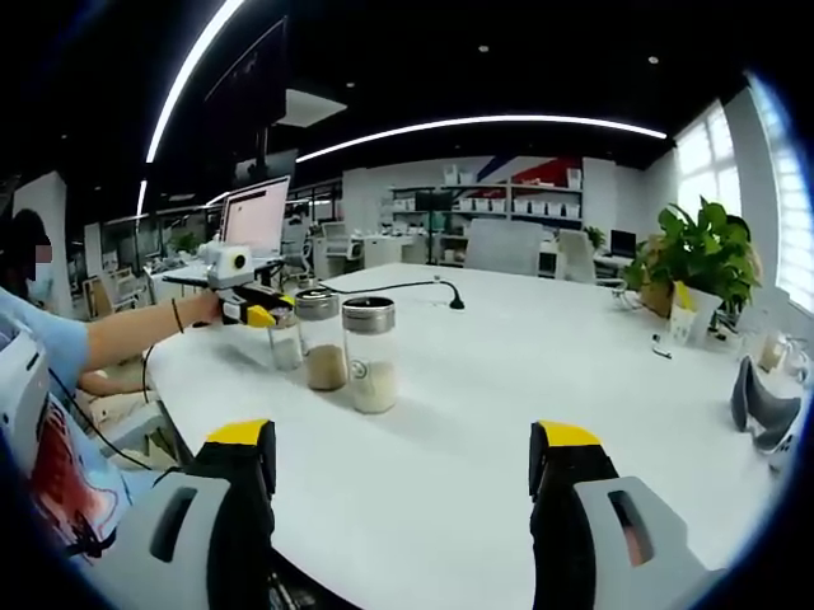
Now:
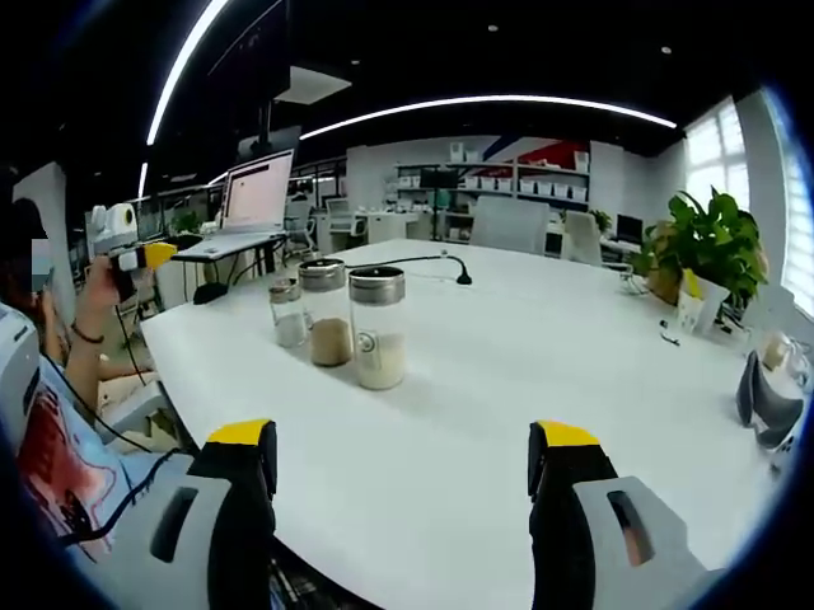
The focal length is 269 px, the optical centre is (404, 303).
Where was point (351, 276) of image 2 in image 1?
[344, 306]
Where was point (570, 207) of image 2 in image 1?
[564, 225]
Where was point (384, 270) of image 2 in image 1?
[376, 300]
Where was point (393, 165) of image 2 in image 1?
[388, 188]
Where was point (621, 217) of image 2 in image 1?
[614, 233]
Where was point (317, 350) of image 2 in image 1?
[312, 375]
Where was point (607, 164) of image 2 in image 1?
[599, 180]
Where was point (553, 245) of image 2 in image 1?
[547, 265]
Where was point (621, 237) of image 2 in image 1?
[615, 252]
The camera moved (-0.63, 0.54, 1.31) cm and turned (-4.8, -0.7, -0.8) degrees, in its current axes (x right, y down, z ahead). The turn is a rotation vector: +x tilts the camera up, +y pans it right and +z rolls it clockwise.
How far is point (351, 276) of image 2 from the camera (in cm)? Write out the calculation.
Match in image 1: (344, 306)
Lens distortion: small
Without the rotation = (344, 306) rotated by (4.8, 0.7, 0.8) degrees = (347, 283)
Disparity in y = 283 - 276 = 7 px, too small to triangulate
Depth by eye ≈ 25.4 cm
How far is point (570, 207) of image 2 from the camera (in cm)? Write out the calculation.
Match in image 1: (564, 225)
Lens distortion: too large to triangulate
Depth by eye ≈ 397.8 cm
